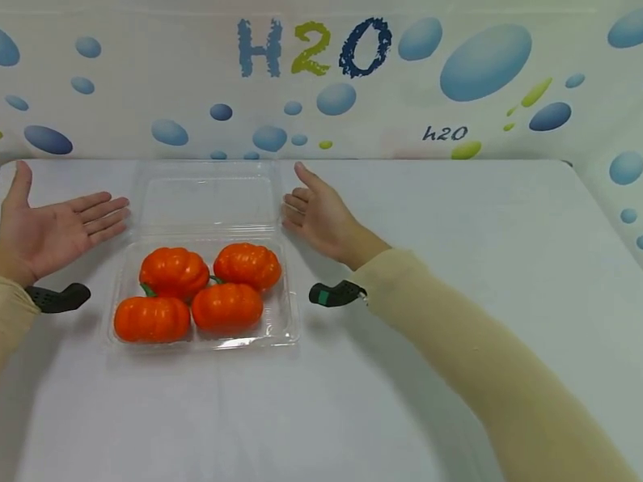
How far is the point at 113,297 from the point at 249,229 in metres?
0.23

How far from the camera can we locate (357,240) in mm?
451

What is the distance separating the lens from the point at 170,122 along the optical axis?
1.907 feet

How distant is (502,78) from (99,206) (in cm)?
62.4

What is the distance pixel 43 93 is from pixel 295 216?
39.0cm

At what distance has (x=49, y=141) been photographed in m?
0.57

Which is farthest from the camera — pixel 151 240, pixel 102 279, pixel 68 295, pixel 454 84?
pixel 454 84

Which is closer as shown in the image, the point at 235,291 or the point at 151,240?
the point at 235,291

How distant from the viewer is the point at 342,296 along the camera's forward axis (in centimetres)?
42.4

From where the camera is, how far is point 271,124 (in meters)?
0.61

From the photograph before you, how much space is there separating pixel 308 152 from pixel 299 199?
15.4 centimetres

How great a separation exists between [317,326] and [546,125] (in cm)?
61.1

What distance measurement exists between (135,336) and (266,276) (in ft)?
0.53

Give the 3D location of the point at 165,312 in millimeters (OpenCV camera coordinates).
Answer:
(-168, 86, 403)

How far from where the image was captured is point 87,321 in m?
0.45

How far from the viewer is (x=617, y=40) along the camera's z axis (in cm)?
61.8

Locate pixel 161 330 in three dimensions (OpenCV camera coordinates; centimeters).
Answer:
(-16.9, 10.6, 39.7)

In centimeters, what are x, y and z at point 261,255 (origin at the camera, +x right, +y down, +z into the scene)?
(-7.4, 2.0, 46.6)

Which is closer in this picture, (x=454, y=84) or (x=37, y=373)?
(x=37, y=373)

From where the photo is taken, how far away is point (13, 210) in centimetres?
38.6

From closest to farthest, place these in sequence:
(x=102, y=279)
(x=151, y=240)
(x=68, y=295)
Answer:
1. (x=68, y=295)
2. (x=102, y=279)
3. (x=151, y=240)

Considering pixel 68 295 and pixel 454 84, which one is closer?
pixel 68 295

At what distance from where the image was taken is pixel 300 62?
1.684ft
